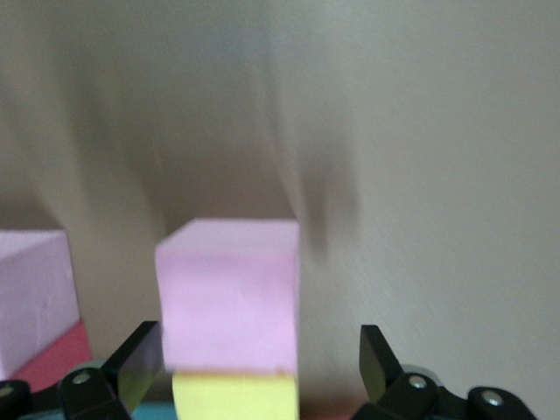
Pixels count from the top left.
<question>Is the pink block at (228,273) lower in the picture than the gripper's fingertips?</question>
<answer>No.</answer>
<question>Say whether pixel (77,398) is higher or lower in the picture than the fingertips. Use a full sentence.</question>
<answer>Pixel (77,398) is lower in the picture.</answer>
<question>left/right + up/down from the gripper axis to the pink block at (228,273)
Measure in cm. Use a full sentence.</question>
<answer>Before approaching the pink block at (228,273), the arm must first move 1.3 centimeters to the left and 3.8 centimeters up.</answer>
